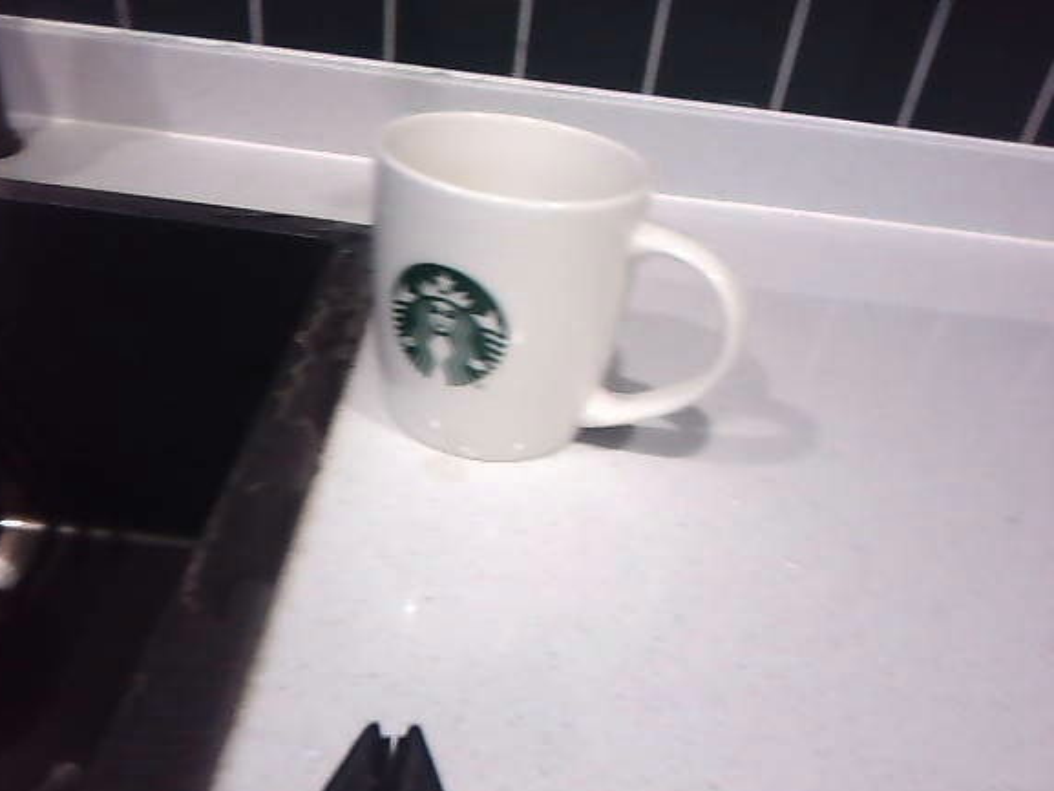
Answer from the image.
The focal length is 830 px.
If I'm looking through this camera, how far away is the black basin?
A: 28.7 centimeters
B: 44.5 centimeters
=> B
For a 5 centimeters opening, is the mug narrow enough?
A: Yes
B: No
=> B
